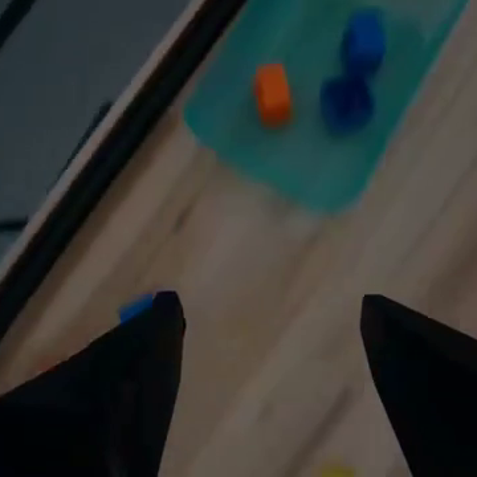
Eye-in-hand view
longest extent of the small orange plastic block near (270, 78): 0.044 metres
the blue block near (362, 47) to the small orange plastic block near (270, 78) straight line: 0.069 metres
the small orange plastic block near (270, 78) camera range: 0.310 metres
